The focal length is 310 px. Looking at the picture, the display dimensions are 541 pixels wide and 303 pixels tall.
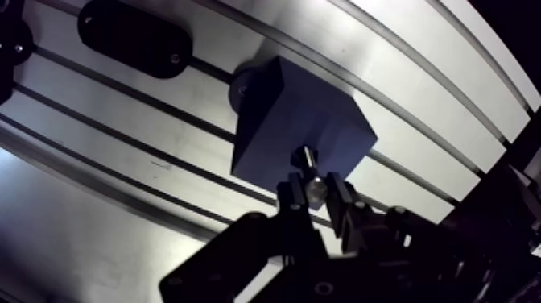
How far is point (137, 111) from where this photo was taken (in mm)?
263

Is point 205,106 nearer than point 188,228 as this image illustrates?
Yes

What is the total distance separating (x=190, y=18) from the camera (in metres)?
0.218

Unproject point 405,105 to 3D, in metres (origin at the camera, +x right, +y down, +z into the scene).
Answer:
(0.133, -0.044, 0.256)

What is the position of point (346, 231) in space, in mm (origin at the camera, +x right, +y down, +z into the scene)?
(41, 36, 136)

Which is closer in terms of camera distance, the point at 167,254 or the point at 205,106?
the point at 205,106

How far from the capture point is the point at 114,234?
33.8 centimetres

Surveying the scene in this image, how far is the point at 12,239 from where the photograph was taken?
36.1cm

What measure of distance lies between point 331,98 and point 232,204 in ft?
0.543

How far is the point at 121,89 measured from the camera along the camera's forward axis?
25.4cm

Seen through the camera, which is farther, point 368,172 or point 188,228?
point 188,228

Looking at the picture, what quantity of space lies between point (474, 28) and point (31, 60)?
0.413m

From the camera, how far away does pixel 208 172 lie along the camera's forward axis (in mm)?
306

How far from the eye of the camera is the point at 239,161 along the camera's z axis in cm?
20.5

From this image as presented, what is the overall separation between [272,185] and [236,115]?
0.260ft

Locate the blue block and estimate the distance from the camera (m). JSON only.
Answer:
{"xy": [293, 124], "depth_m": 0.190}

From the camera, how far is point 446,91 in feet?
0.806

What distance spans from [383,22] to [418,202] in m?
0.213
